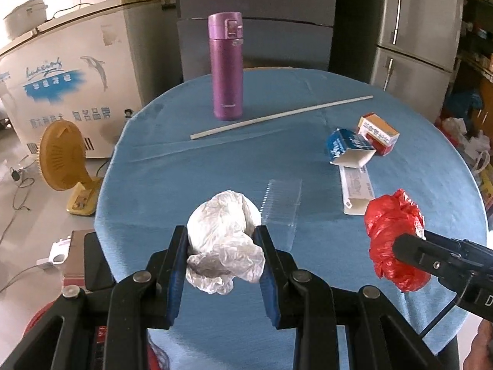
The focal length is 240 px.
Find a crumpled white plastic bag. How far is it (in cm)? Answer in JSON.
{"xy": [222, 238], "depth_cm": 9.4}
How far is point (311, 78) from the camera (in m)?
0.665
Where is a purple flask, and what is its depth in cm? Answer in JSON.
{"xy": [227, 65], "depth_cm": 40.7}
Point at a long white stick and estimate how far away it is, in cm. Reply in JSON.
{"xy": [289, 113], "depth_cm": 49.7}
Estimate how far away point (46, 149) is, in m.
0.803
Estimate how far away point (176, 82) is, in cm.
144.8
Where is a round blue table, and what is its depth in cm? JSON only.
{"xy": [211, 169], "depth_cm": 37.8}
